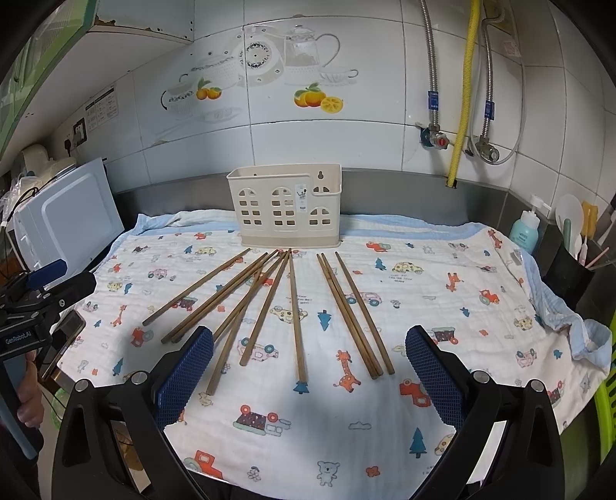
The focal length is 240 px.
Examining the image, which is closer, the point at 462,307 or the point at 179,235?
the point at 462,307

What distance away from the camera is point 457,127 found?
384 millimetres

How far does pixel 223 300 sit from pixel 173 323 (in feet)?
0.289

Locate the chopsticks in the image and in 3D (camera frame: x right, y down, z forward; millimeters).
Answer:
[295,312], at (-16, 68, 312)

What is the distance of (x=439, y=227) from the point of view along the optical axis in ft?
1.624

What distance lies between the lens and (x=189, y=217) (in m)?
0.532

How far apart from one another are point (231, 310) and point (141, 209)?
19.78 inches

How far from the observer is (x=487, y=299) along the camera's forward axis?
30.4 centimetres

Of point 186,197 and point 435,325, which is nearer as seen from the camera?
point 435,325

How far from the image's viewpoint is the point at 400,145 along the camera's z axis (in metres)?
0.440

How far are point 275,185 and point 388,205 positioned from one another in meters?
0.270

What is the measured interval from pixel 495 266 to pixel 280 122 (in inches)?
21.18

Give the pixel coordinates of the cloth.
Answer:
(443, 277)

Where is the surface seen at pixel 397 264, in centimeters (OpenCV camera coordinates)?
(15.6, 0.5, 39.0)

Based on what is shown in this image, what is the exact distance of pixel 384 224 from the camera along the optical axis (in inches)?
19.76

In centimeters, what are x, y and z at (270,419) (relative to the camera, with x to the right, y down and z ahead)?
(-3.8, 16.0, 20.0)

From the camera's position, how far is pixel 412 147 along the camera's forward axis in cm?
43.8

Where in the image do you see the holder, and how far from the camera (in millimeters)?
[287,212], 400 millimeters

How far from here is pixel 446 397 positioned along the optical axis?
0.209 ft
